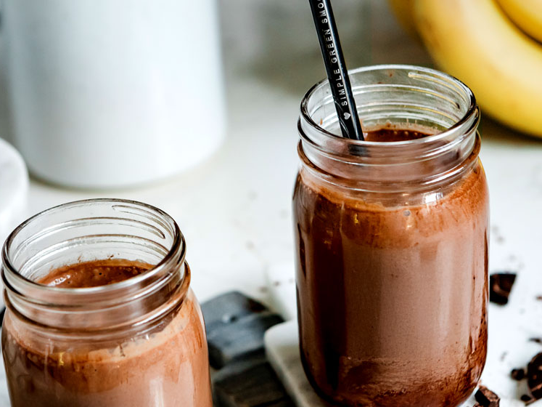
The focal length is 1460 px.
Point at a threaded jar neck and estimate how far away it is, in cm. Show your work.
Position in the image: (92, 245)
Endpoints: (1, 271), (184, 260)
Size in pixels = √((184 - 1)² + (271 - 260)²) = 183 px
Actual size ≈ 7.1 cm
Depth = focal length · actual size / size in pixels = 1460 · 7.1 / 183 = 56.6 cm
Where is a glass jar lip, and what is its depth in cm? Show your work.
Position in the image: (106, 288)
Endpoints: (3, 265), (184, 248)
Size in pixels = √((184 - 3)² + (265 - 248)²) = 182 px
Actual size ≈ 6.7 cm
Depth = focal length · actual size / size in pixels = 1460 · 6.7 / 182 = 53.7 cm
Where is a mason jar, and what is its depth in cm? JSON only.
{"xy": [392, 248], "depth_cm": 56.8}
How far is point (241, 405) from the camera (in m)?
0.65
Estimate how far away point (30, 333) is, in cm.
54.8
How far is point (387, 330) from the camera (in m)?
0.59
